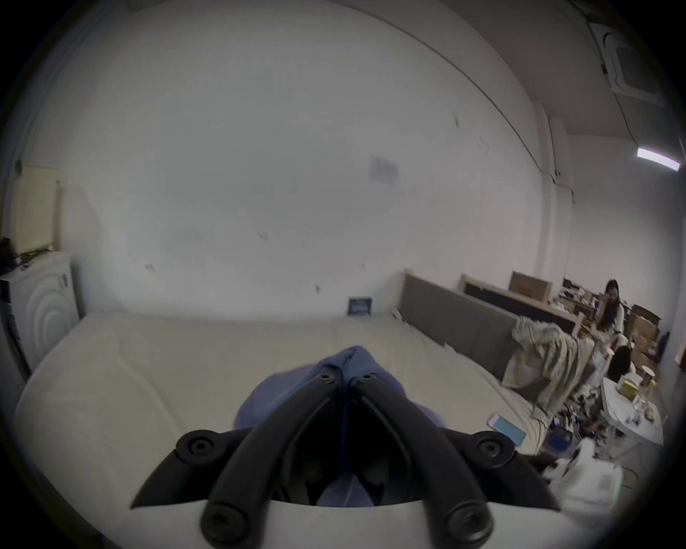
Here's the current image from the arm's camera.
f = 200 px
The picture puts the surface at 208,132 at a depth of 72.3 centimeters.
Relative to the camera, the surface at 447,134 is deeper than the surface at 215,177 by 52.6 centimeters.
The camera sees the surface at 264,127 at a depth of 84.2 centimeters.
